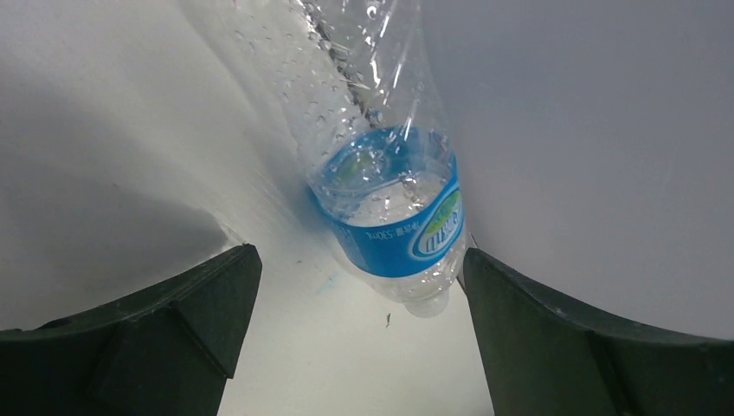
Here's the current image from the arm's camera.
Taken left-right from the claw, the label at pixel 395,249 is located 1.5 cm right.
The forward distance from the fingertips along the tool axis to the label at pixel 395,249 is 0.7 cm.
